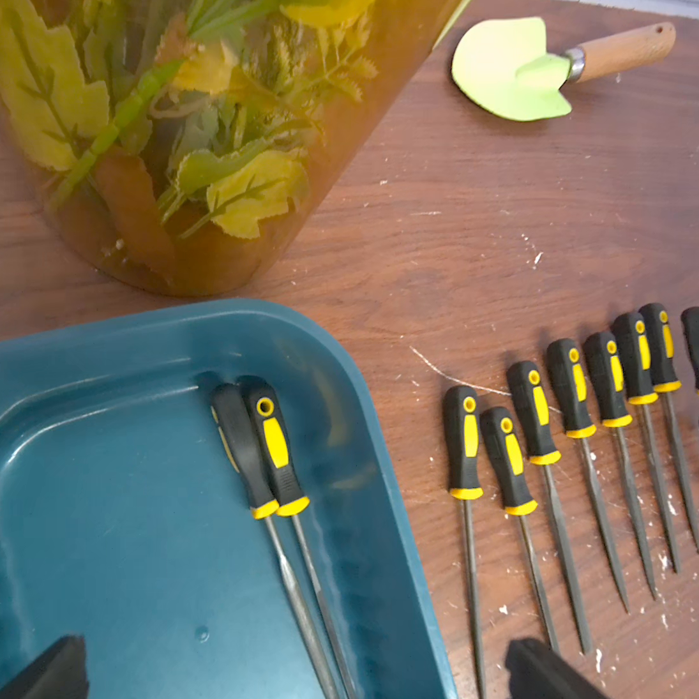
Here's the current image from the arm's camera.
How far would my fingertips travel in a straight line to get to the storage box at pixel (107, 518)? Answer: 12.9 centimetres
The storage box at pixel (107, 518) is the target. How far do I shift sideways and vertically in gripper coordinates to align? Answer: 8.2 centimetres left, then 4.4 centimetres down
